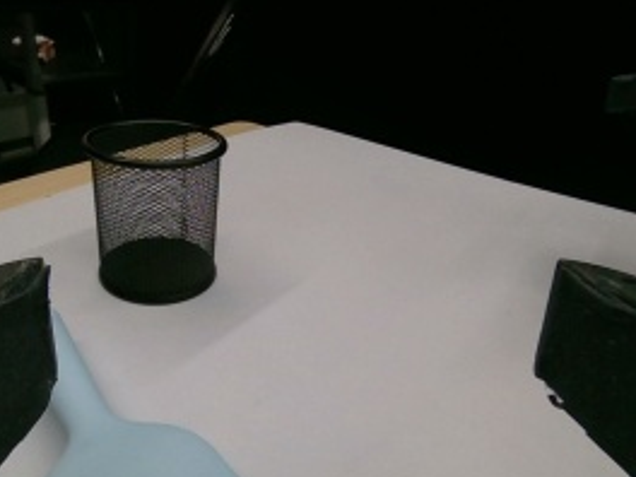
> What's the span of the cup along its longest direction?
12.6 cm
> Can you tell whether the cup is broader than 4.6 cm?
yes
